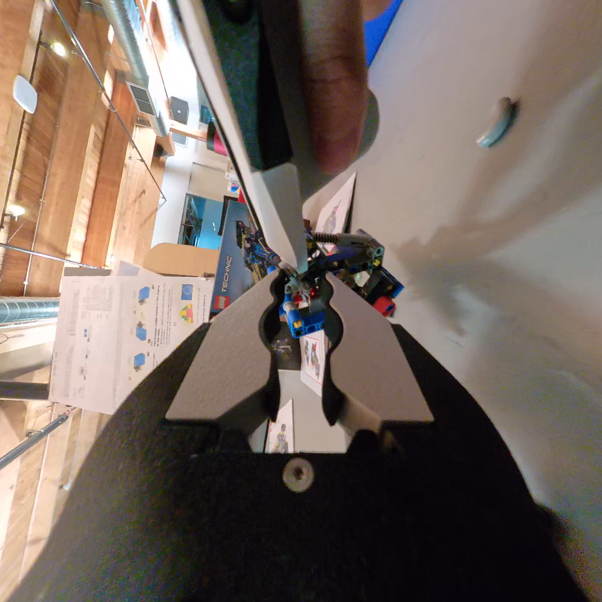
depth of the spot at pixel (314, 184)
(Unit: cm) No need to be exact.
10cm

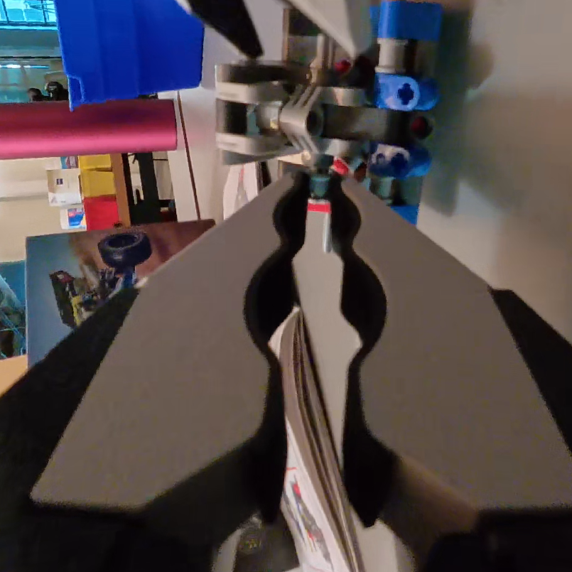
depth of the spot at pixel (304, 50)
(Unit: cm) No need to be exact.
14cm

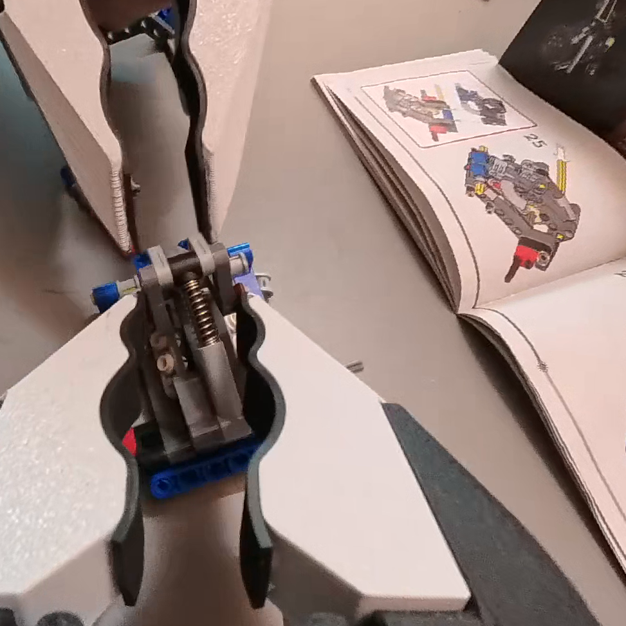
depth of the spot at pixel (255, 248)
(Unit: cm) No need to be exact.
21cm

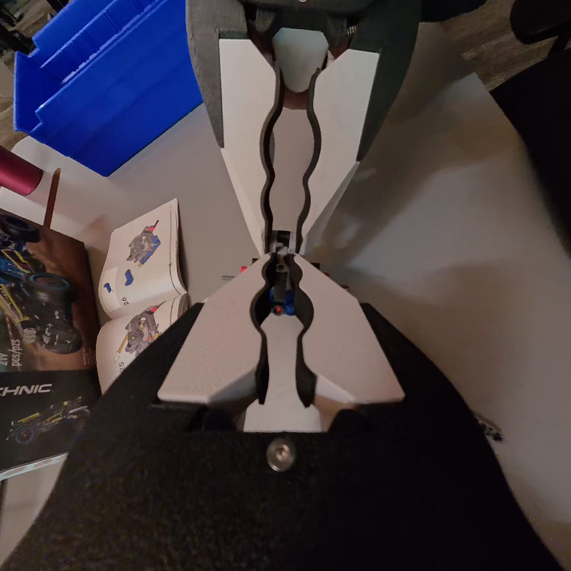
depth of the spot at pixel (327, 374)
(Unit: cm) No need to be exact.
7cm

